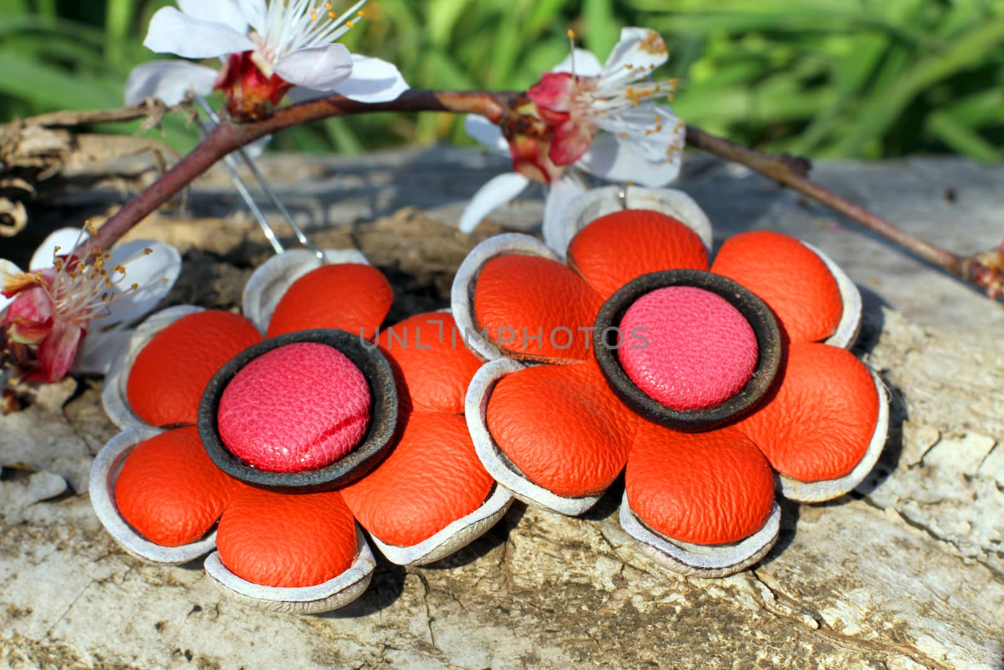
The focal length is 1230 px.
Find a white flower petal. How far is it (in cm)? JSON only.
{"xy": [193, 36], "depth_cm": 16.4}
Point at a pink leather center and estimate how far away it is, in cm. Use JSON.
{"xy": [295, 409], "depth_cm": 15.6}
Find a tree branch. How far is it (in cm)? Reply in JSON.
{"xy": [283, 120], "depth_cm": 18.4}
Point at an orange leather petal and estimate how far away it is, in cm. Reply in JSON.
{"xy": [421, 481], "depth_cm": 15.7}
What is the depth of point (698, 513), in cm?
15.5
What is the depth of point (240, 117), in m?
0.18
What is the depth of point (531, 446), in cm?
15.5
